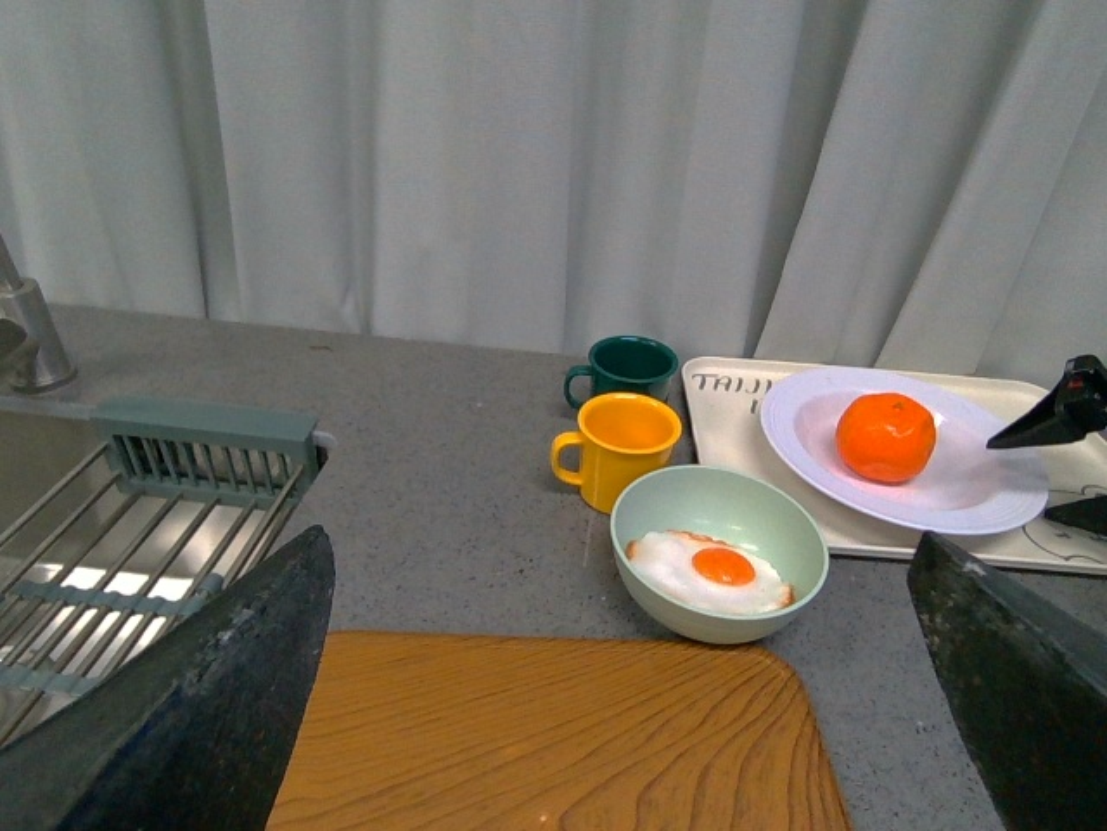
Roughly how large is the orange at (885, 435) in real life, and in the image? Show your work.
Real span ≈ 7.1 cm
Edges: (865, 477), (905, 397)
Span in the image = √((905 − 865)² + (477 − 397)²) = 89 px
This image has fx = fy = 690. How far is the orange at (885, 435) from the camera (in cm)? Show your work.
Depth = focal length × real span / span in the image = 690 × 7.1 / 89 = 55.0 cm
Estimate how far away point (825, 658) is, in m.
0.425
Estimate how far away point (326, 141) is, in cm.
64.4
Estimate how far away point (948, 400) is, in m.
0.648
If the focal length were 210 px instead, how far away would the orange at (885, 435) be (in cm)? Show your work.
Depth = focal length × real span / span in the image = 210 × 7.1 / 89 = 16.8 cm
